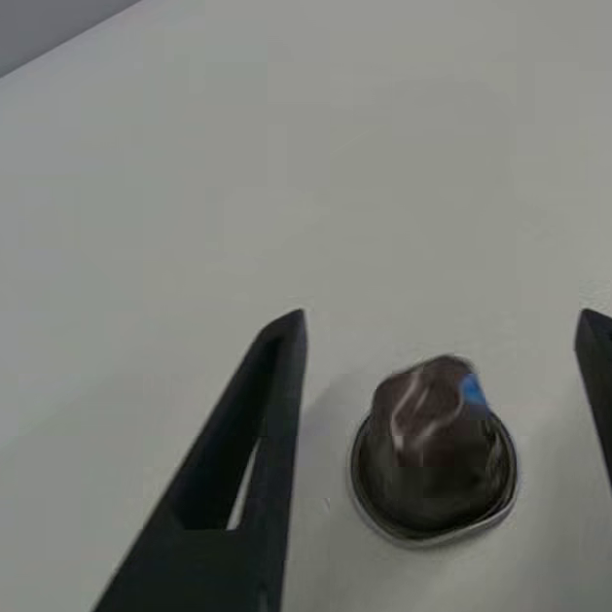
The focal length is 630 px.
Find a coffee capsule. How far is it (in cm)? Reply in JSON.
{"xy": [435, 450], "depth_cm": 12.0}
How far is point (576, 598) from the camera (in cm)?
12.5
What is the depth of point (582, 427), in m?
0.15
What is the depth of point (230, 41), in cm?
25.2
